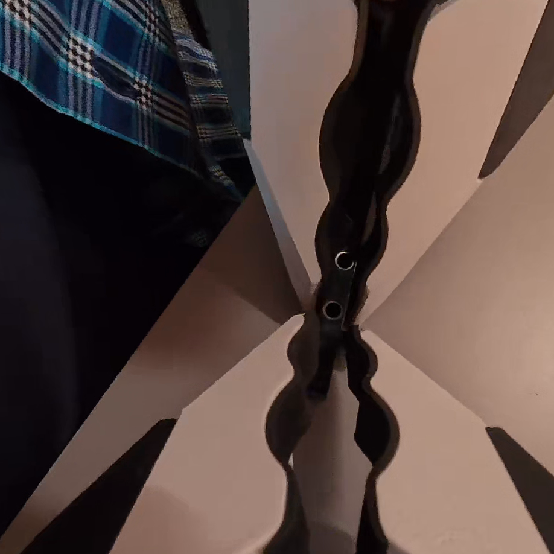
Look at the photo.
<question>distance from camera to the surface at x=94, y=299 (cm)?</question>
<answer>approximately 18.6 cm</answer>
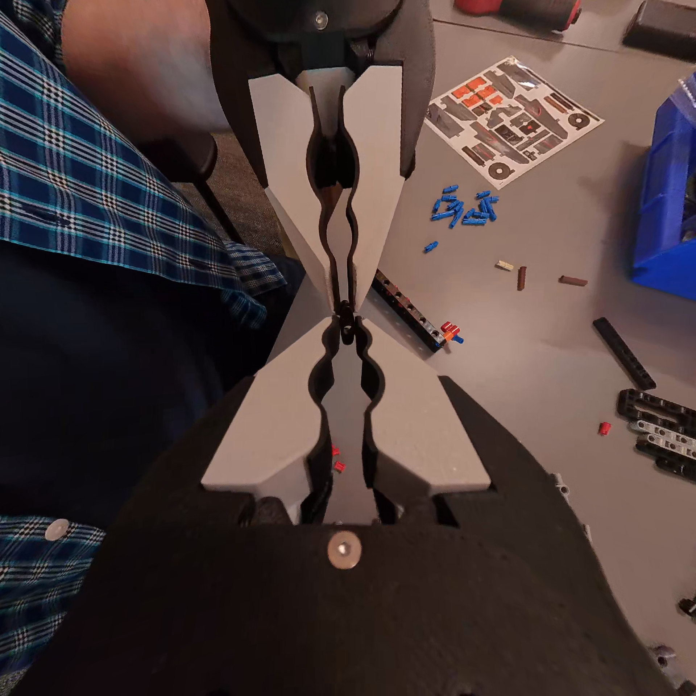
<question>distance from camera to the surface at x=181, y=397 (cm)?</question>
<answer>approximately 22.6 cm</answer>
